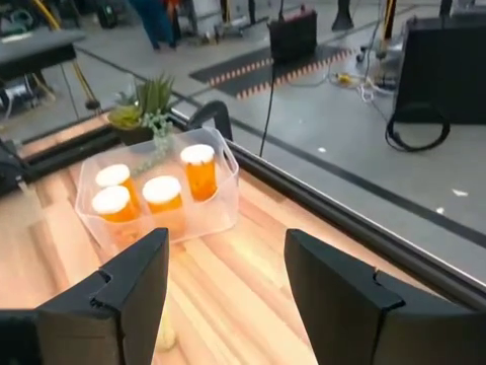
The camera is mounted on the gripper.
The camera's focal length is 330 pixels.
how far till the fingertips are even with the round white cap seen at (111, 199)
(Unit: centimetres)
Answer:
Close to 27.1 centimetres.
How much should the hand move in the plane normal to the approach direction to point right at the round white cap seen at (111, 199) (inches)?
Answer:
It's 4.7 inches to the left and 4.0 inches down in the gripper's frame.
